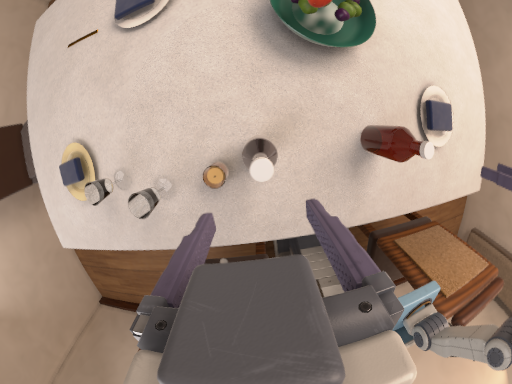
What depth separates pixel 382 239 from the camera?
0.931 meters

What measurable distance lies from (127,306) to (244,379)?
287.6 centimetres

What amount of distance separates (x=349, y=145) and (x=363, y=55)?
0.329 meters

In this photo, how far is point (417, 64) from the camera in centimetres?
45.6

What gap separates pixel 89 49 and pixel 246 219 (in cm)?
97.0

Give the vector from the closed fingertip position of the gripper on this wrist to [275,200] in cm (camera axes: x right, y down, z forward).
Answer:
(6.1, 0.8, 46.9)

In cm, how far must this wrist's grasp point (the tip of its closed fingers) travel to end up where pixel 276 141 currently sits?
44.7

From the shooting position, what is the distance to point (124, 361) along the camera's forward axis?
111.4 centimetres

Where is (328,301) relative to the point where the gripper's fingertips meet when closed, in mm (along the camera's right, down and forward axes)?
(20, 15, -114)

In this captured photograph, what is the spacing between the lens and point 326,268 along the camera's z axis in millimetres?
1086

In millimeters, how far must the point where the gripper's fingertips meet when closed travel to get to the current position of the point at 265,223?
505

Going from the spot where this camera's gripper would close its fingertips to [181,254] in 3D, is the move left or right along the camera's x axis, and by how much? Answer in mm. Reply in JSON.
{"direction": "left", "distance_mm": 48}

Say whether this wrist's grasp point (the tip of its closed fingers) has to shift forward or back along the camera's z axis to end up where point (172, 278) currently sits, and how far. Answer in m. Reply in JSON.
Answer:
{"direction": "back", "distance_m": 0.080}

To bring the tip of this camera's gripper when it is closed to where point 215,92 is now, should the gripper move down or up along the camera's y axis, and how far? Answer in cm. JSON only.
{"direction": "up", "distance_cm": 32.0}

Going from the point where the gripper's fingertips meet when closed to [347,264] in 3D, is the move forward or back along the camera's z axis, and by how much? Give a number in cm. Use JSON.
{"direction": "back", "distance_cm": 8.6}

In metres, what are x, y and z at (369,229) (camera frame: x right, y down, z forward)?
(0.739, 0.244, 1.102)

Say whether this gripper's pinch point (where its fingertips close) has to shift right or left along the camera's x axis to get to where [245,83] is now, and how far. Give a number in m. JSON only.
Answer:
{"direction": "left", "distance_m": 0.035}

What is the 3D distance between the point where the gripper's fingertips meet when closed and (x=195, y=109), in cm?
50.0

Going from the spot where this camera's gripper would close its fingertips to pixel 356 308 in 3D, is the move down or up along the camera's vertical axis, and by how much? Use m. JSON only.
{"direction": "down", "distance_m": 0.016}

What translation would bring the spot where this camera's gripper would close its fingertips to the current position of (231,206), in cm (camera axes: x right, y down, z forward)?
(-8.5, 2.8, 47.6)
